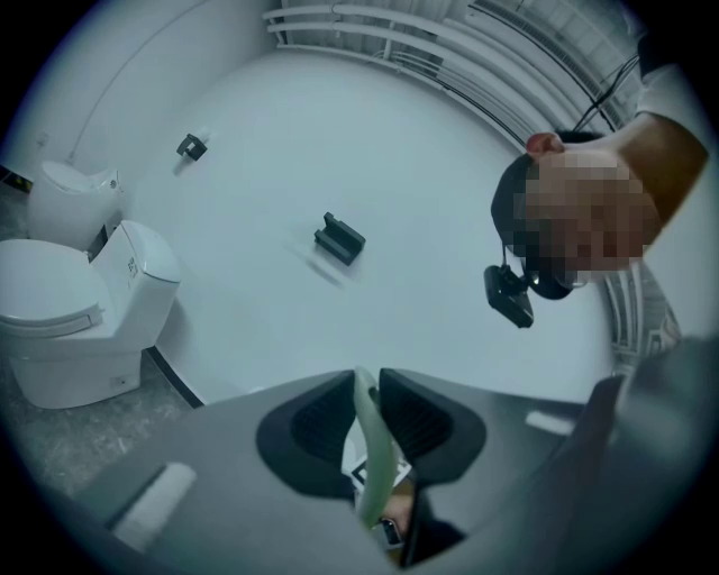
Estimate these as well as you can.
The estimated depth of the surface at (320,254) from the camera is 63.8 cm.
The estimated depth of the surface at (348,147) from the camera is 69.1 cm.
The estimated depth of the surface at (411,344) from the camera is 63.6 cm.
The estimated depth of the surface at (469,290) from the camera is 68.0 cm.
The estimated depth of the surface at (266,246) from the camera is 61.9 cm.
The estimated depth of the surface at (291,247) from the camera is 62.9 cm.
